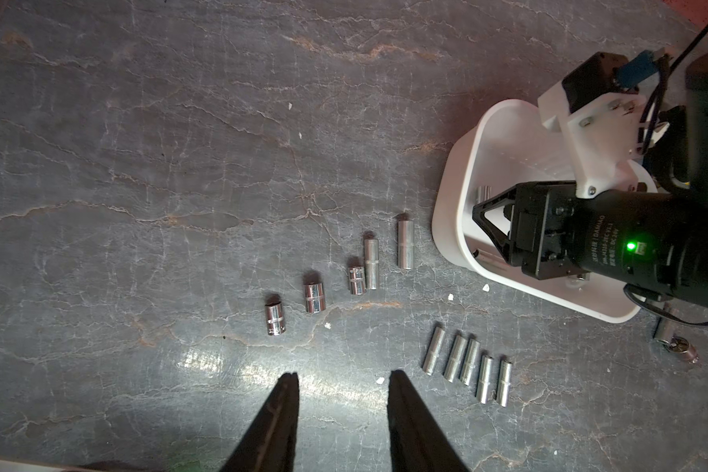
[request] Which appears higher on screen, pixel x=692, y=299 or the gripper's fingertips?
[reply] Pixel x=692, y=299.
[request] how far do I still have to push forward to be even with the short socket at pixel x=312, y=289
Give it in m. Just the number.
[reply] 0.139
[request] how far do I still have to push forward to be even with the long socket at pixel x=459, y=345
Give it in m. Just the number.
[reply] 0.147
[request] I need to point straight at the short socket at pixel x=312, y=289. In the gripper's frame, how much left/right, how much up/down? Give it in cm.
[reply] 2.8 to the left / 6.8 down
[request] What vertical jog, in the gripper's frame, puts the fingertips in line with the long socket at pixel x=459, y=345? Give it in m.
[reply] 0.147 down
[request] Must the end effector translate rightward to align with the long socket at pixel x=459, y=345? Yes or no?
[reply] Yes.
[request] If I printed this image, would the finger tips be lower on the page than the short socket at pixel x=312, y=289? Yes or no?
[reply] Yes.
